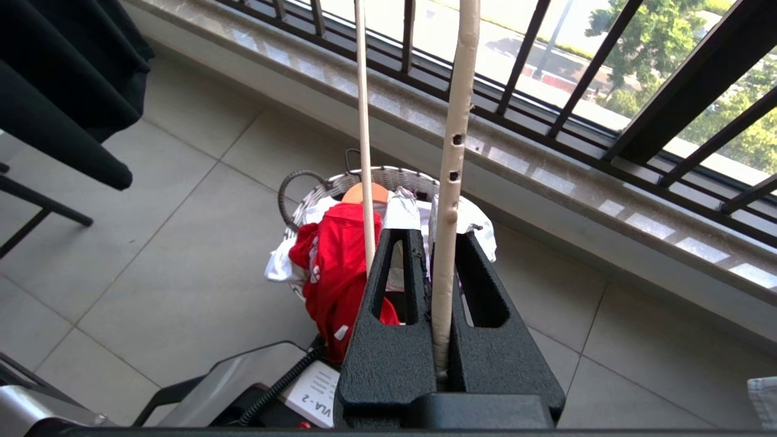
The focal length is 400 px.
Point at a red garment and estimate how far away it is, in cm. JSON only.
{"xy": [328, 250], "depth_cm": 68.5}
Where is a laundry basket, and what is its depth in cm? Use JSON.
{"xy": [390, 176], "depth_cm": 86.0}
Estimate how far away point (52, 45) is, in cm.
53.8
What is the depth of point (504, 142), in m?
0.94
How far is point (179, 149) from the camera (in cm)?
127.3
